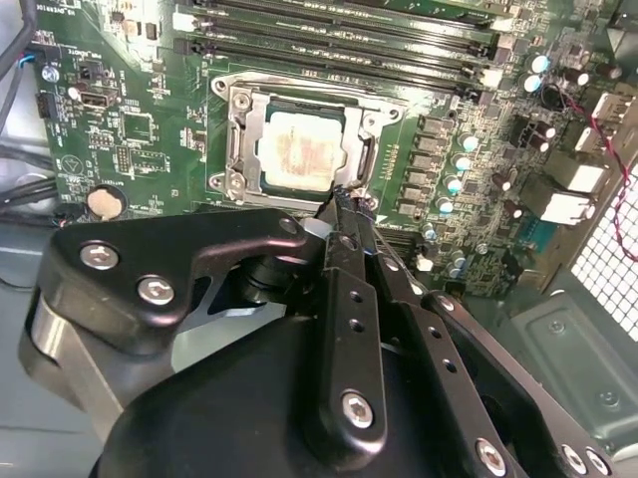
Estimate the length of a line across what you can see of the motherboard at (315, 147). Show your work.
Real span ≈ 31.2 cm
Opposite edges: (50, 147), (628, 147)
Span in pixels = 628 - 50 = 578 px
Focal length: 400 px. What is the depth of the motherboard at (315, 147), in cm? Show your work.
Distance from the camera = focal length * real span / span in pixels = 400 * 31.2 / 578 = 21.6 cm
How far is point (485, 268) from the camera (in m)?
0.273
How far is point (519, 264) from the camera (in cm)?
24.9
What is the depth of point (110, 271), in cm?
6.8
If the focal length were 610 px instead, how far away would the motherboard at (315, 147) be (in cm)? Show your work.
Distance from the camera = focal length * real span / span in pixels = 610 * 31.2 / 578 = 32.9 cm
